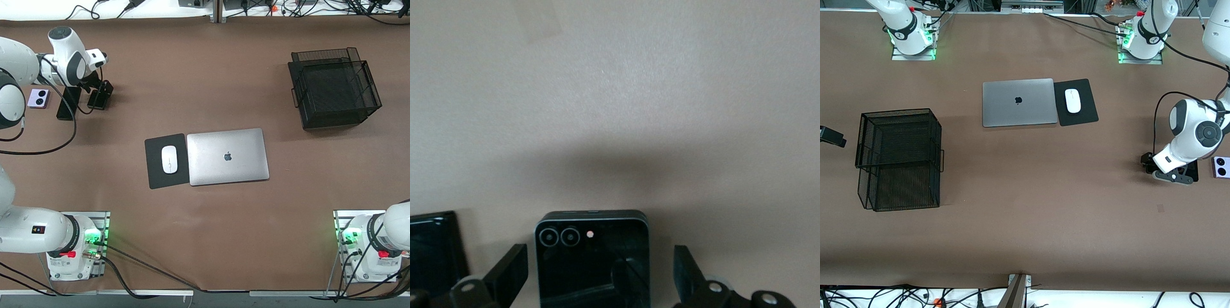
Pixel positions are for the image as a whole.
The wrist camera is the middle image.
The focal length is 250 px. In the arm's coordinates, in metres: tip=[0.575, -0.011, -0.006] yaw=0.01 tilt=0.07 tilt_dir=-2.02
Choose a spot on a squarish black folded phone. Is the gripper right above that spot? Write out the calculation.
Squarish black folded phone: pixel (593, 257)
Going straight down, the gripper lands at: (601, 250)
Error right in the image ≈ -0.004 m
Error up in the image ≈ 0.003 m
Image right, in the arm's axes = (cos(yaw), sin(yaw)) = (cos(0.01), sin(0.01)) = (1.000, 0.010)
Image up, in the arm's axes = (-sin(yaw), cos(yaw)) = (-0.010, 1.000)
Move = error right * image right + error up * image up = -0.004 * (1.000, 0.010) + 0.003 * (-0.010, 1.000) = (-0.004, 0.003) m
Goal = tip + move = (0.575, -0.011) + (-0.004, 0.003) = (0.571, -0.008) m
Length of the move = sqrt((-0.004)^2 + 0.003^2) = 0.005 m
Lined up (within 0.02 m)? 0.005 < 0.02, so yes
